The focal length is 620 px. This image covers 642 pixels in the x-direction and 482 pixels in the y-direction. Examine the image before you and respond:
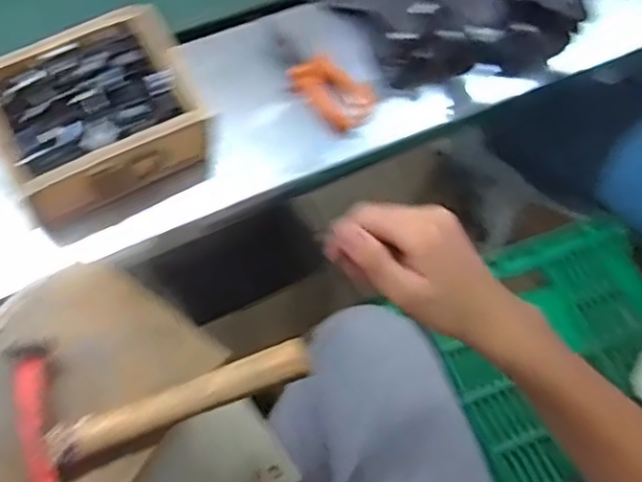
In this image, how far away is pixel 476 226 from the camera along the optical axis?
4.389ft

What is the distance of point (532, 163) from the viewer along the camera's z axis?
0.98 m

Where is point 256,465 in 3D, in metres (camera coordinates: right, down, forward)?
(-0.062, 0.208, 0.580)

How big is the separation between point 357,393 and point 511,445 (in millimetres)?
203

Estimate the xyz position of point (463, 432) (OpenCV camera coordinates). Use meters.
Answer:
(0.137, 0.188, 0.638)

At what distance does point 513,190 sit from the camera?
127.2 centimetres

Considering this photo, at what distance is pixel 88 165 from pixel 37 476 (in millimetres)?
246

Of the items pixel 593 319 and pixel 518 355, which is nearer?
pixel 518 355

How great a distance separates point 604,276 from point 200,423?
0.56m

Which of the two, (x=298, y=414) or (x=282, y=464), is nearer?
(x=282, y=464)

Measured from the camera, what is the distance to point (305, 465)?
26.26 inches

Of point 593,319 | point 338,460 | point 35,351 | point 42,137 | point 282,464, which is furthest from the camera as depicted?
point 593,319

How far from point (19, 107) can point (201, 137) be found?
0.534 ft

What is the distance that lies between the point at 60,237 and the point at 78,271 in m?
0.08

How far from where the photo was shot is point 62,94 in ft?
1.76

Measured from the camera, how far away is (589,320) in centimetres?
83.1

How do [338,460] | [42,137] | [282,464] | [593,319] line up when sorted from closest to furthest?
[42,137]
[282,464]
[338,460]
[593,319]

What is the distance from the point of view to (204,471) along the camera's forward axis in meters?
0.56

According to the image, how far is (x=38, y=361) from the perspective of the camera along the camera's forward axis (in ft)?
1.36

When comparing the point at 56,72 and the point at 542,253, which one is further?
the point at 542,253

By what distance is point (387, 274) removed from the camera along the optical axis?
0.42m

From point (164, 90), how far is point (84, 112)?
0.245 ft

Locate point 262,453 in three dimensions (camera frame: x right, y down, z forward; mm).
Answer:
(-57, 199, 585)
